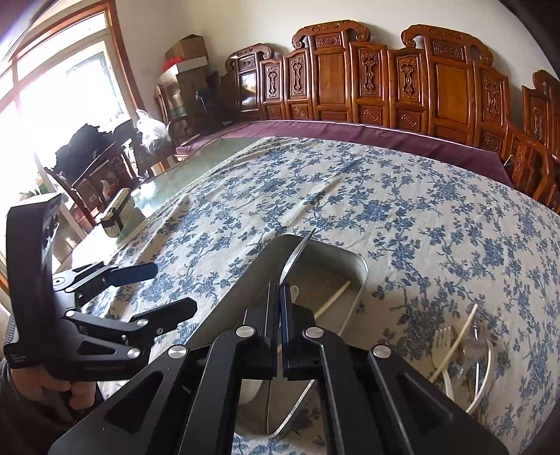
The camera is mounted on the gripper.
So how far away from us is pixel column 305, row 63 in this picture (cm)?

about 103.8cm

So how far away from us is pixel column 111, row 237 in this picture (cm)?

about 46.8cm

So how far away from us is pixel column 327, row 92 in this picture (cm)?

about 106.8cm

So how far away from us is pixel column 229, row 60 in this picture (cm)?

about 132.4cm

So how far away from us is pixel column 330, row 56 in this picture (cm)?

about 91.9cm

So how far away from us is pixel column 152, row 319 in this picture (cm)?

about 11.8cm

